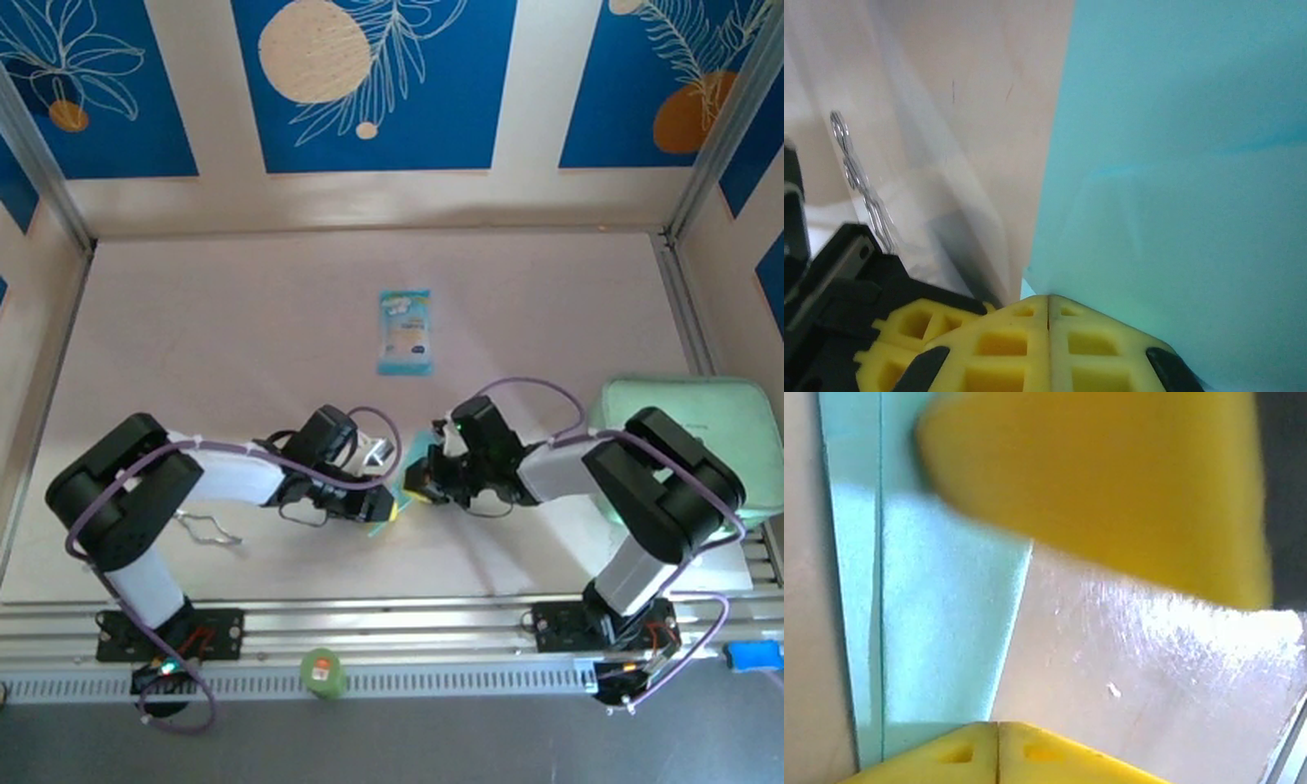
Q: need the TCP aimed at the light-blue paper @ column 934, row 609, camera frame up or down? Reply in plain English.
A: For the jaws to point directly at the light-blue paper @ column 934, row 609, the camera frame direction is up.
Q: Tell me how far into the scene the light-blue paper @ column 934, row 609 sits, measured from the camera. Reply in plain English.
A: The distance from the camera to the light-blue paper @ column 934, row 609 is 83 mm.
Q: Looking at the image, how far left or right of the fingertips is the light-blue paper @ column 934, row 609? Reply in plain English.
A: The left/right displacement of the light-blue paper @ column 934, row 609 relative to the tool tip is 9 mm to the left.
